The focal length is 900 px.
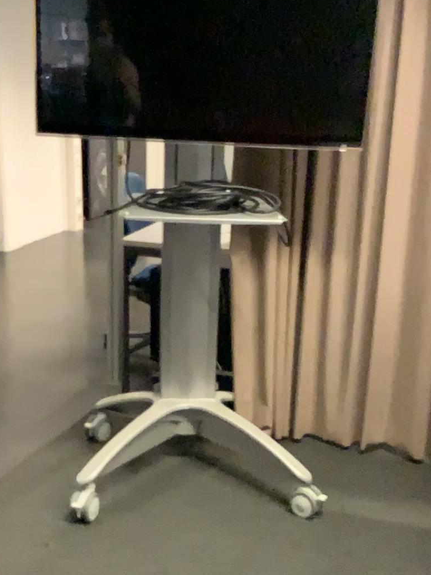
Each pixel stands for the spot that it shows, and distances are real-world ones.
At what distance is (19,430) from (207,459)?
83 centimetres

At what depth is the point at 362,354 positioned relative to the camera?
350 cm

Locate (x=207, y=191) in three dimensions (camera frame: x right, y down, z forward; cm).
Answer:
(-3, -32, 304)

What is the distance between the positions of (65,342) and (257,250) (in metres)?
1.76

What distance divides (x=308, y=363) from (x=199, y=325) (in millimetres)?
505

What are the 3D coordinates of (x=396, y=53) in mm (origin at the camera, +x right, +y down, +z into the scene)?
(637, -823, 3257)

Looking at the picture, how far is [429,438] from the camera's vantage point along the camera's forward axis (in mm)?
3474

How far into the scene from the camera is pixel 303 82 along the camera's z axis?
301cm

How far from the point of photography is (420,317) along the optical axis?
3.41 metres

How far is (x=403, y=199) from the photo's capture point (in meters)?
3.35

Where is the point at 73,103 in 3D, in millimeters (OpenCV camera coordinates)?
(-461, -595, 2971)

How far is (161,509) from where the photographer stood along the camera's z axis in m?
3.05

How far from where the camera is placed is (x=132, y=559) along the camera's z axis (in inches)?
108

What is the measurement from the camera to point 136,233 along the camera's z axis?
3.28 m

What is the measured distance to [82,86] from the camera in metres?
2.98
